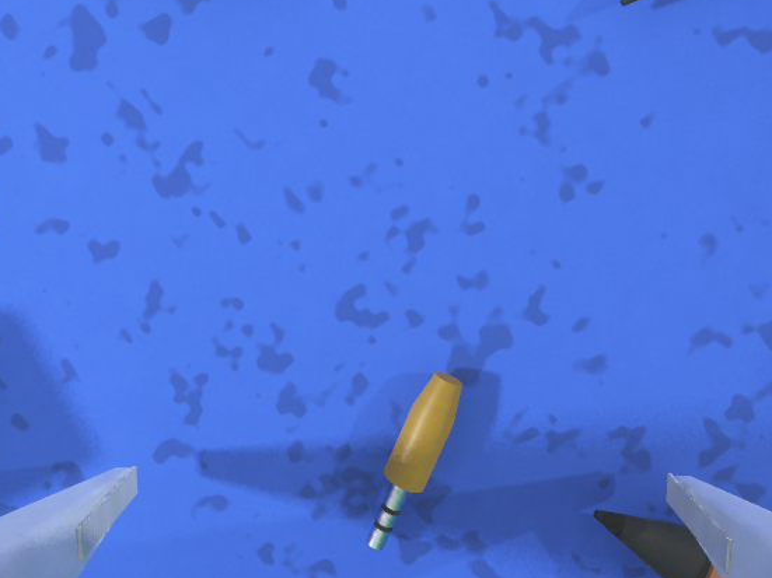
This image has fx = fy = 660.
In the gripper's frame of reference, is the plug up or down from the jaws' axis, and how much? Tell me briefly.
Offset is 0.006m up.
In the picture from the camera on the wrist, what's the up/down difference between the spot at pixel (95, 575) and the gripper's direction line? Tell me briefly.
I'd say 0.025m down.
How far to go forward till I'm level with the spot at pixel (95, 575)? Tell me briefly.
Around 0.009m forward.
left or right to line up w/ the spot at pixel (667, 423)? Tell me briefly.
That's right.
